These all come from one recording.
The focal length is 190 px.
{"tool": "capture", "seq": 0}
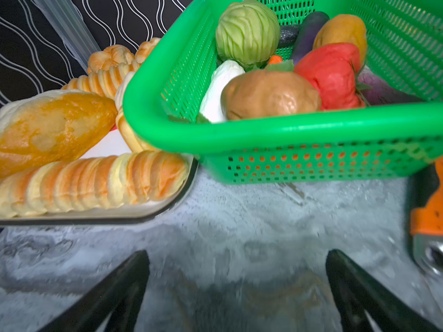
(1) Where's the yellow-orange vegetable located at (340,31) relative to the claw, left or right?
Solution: right
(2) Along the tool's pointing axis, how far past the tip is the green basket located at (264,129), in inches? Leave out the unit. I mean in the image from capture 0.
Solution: 0.8
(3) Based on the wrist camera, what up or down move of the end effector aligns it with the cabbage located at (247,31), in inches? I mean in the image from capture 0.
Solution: 4.5 up
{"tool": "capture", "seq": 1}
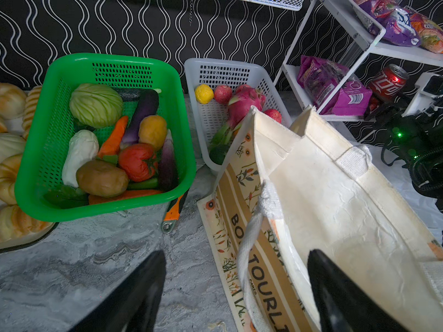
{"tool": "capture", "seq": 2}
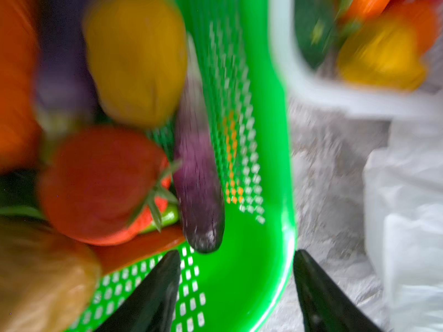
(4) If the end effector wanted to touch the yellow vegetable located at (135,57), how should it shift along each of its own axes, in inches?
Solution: 2.3 left, 3.4 up and 2.4 forward
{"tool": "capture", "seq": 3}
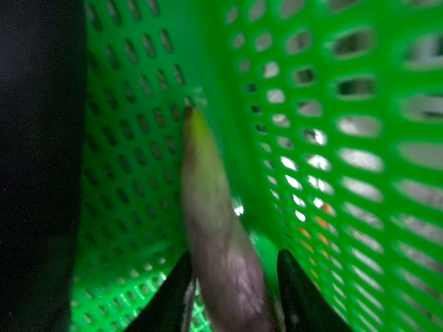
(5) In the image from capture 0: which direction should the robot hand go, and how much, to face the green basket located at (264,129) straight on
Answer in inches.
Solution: 0.5 right and 2.3 up
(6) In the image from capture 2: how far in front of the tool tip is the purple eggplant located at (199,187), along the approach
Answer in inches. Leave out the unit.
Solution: 2.7
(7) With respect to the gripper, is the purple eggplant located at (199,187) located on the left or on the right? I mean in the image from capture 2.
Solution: left
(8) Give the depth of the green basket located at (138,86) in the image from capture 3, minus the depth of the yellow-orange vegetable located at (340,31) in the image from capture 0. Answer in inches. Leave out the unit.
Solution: -5.1
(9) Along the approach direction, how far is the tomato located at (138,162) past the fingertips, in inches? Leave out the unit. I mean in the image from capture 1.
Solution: 10.3
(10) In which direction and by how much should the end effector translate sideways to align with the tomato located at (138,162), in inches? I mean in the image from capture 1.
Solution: 7.6 left
